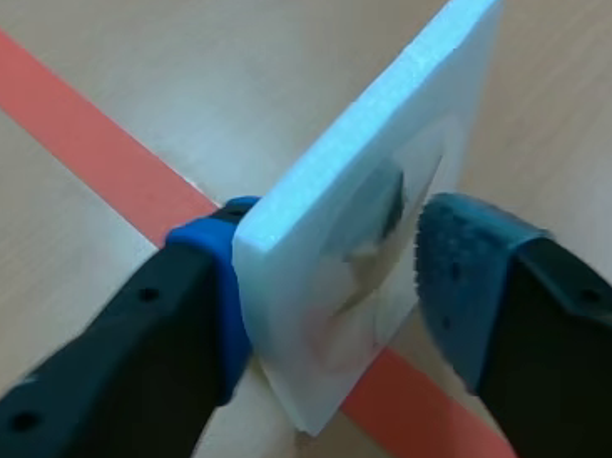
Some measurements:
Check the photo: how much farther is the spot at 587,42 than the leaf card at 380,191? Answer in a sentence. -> From the camera, the spot at 587,42 is more distant than the leaf card at 380,191 by 11.8 centimetres.
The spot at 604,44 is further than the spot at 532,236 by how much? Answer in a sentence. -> Along the viewing axis, the spot at 604,44 lies beyond the spot at 532,236 by 10.4 centimetres.
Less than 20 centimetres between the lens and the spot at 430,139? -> yes
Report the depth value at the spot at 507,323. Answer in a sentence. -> Along the camera's viewing axis, the spot at 507,323 is 11.4 centimetres out.
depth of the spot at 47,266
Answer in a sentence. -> Along the camera's viewing axis, the spot at 47,266 is 16.5 centimetres out.
